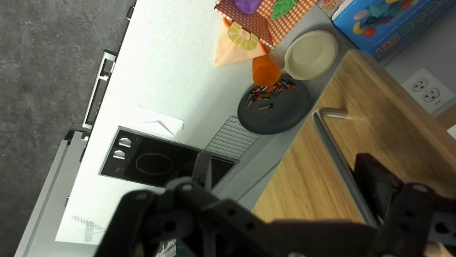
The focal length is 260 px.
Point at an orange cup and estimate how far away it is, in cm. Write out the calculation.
Position in the image: (265, 68)
Edges: (266, 54), (266, 86)
Apparent size = 86 - 54 = 32 px
True size ≈ 8.8 cm
Distance = focal length · true size / apparent size = 260 · 8.8 / 32 = 71.5 cm
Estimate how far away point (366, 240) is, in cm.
8.7
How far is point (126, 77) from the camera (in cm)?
77.3
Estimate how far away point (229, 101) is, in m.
0.891
